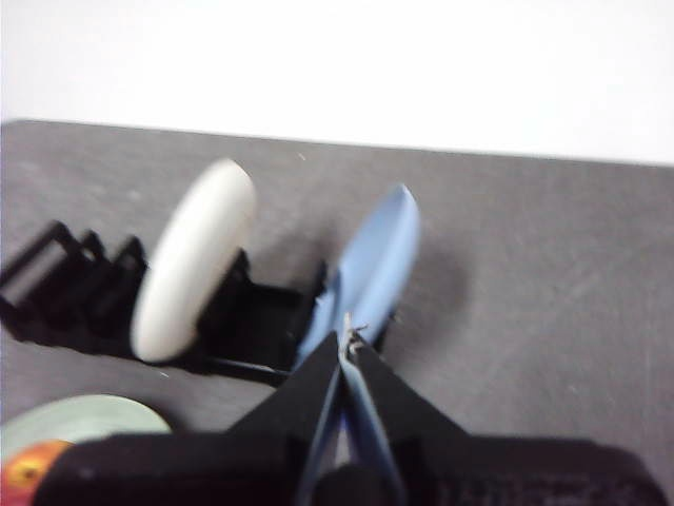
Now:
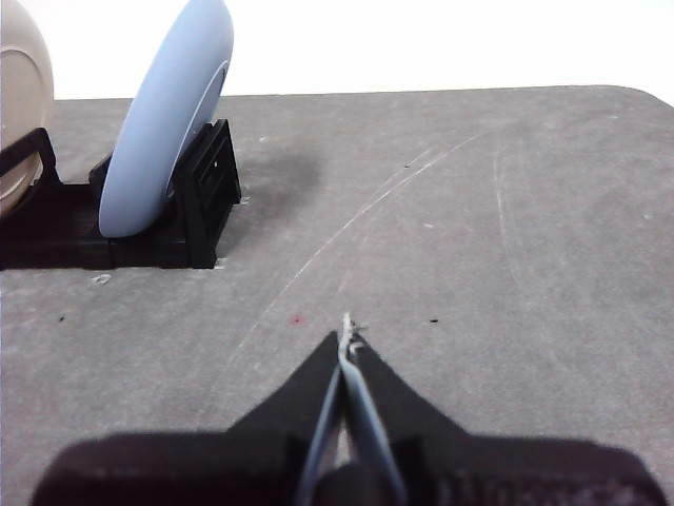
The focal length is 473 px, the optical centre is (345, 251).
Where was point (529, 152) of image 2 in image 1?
out of view
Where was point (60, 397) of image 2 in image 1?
out of view
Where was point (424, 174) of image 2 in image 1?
[575, 307]
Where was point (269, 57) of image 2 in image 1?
[426, 115]
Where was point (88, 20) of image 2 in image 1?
[263, 71]
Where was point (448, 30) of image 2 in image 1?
[625, 104]
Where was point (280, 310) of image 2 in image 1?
hidden
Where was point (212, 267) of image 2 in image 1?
hidden
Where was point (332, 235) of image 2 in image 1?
[478, 385]
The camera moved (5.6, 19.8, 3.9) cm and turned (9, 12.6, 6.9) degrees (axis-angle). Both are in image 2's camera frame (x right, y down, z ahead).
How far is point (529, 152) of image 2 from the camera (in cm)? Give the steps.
Match in image 1: out of view, so can't triangulate
Depth ~ 53.1 cm
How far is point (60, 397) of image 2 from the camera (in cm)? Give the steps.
Match in image 1: out of view, so can't triangulate
Depth ~ 26.4 cm
